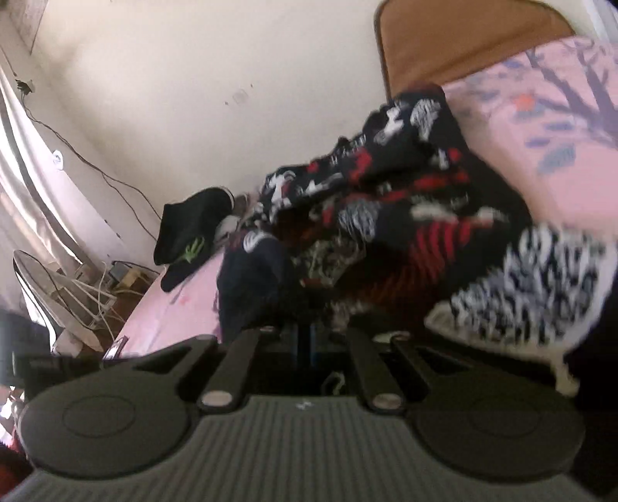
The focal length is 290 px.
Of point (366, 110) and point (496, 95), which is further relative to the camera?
point (366, 110)

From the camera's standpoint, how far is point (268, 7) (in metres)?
0.413

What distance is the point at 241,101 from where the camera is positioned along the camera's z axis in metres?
0.592

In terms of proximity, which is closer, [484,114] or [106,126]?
[484,114]

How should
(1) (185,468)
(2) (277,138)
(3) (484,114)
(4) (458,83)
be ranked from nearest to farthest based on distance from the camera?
(1) (185,468), (3) (484,114), (4) (458,83), (2) (277,138)

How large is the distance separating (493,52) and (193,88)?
66.2 cm

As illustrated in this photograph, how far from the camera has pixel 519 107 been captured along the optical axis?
0.229 metres

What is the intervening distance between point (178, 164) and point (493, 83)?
81.2cm

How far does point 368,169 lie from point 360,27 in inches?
13.09

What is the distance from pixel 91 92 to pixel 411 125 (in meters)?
0.956

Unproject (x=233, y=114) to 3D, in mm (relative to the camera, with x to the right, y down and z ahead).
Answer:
(-182, -325, 620)

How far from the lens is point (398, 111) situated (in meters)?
0.336

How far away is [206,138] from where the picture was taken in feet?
2.251

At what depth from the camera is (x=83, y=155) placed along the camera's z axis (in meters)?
0.705

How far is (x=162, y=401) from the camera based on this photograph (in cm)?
5.1

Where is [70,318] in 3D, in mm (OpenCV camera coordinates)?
(-717, 210, 621)

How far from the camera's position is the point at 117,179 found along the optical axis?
803 mm

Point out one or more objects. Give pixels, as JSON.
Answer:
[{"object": "garment", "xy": [386, 216]}]
